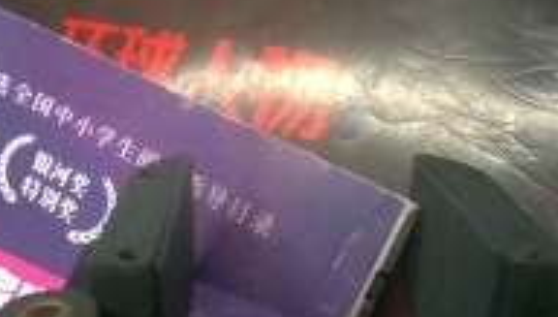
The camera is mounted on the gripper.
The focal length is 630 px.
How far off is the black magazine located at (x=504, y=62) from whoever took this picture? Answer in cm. The depth of the black magazine located at (x=504, y=62) is 11.5 cm.
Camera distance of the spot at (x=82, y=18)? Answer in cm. The distance between the lens and the spot at (x=82, y=18) is 15.8 cm.
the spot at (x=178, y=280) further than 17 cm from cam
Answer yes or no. no
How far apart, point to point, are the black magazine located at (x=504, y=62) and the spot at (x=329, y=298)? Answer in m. A straight line from the black magazine located at (x=504, y=62) to the spot at (x=329, y=298) would be 0.055 m long.
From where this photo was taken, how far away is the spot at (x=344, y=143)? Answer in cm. The distance from the camera to the spot at (x=344, y=143) is 12.2 cm.
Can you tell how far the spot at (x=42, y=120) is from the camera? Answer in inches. The depth of the spot at (x=42, y=120) is 4.3 in.
